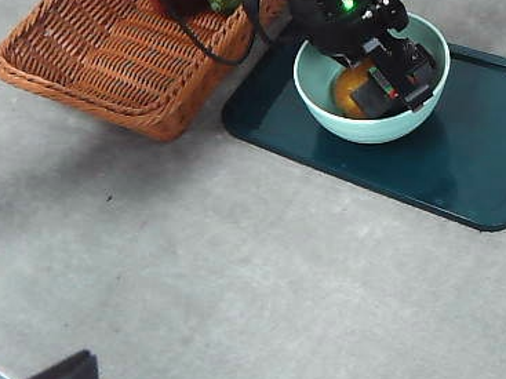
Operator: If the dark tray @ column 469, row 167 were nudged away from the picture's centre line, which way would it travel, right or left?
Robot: right
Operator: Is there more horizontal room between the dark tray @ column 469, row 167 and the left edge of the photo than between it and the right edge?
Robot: yes
